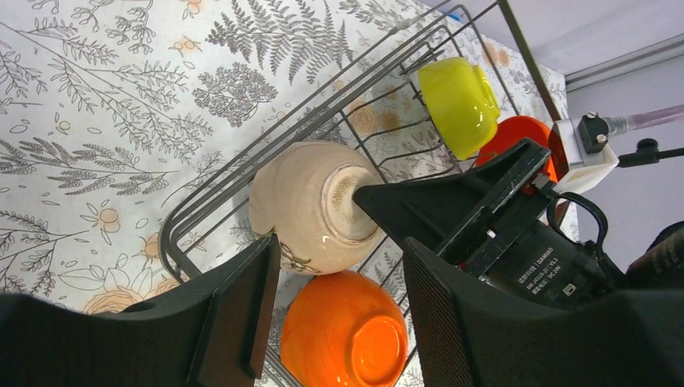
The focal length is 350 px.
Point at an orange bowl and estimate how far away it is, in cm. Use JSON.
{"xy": [343, 339], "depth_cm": 25.3}
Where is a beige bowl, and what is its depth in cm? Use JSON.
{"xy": [302, 207], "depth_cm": 24.2}
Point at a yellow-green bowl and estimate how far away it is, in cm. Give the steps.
Location: (459, 100)
Edge pixels: (442, 60), (480, 147)
Apparent size = sqrt((480 - 442)^2 + (147 - 60)^2) = 95 px
Real size ≈ 9.6 cm
Distance = focal length * real size / apparent size = 350 * 9.6 / 95 = 35.4 cm
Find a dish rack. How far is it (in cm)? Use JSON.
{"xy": [219, 193], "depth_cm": 28.9}
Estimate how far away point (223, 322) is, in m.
0.082
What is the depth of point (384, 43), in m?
0.412
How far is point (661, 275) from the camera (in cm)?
16.6
